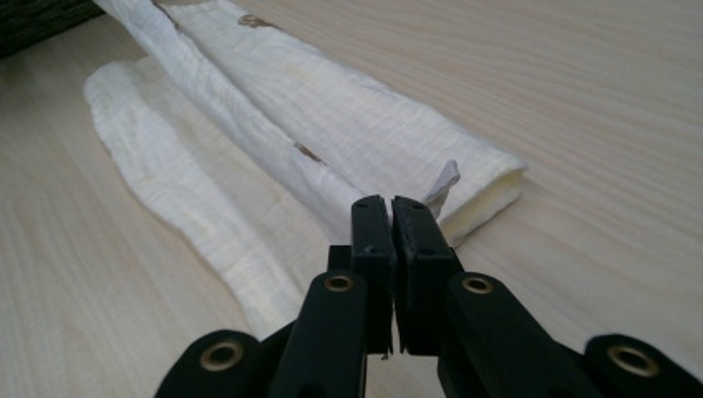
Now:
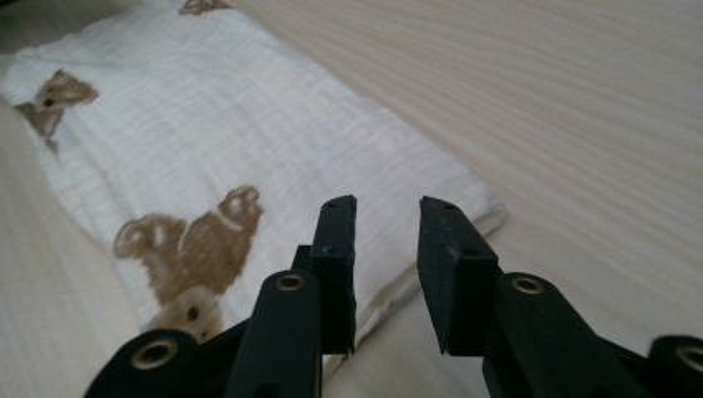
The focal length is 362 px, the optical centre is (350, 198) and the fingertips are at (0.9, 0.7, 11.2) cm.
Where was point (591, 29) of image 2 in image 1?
[589, 37]
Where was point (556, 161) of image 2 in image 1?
[561, 150]
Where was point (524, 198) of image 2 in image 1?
[535, 179]
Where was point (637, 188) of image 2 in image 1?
[635, 171]
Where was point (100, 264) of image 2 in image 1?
[174, 245]
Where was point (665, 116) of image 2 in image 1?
[658, 110]
